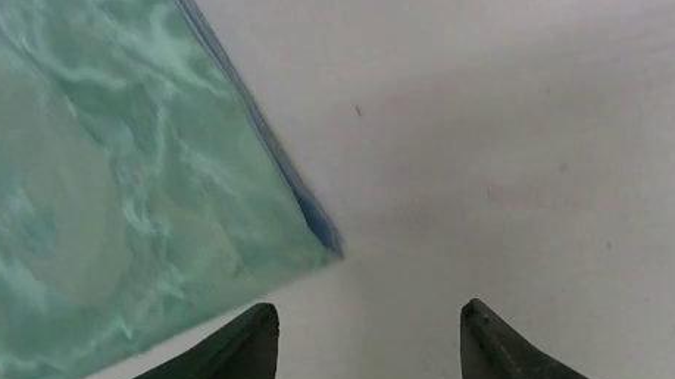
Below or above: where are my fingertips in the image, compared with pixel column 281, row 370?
above
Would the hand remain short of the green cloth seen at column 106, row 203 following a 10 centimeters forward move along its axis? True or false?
false
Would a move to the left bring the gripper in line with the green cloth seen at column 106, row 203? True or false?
true
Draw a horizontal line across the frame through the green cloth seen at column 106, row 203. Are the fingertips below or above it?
below
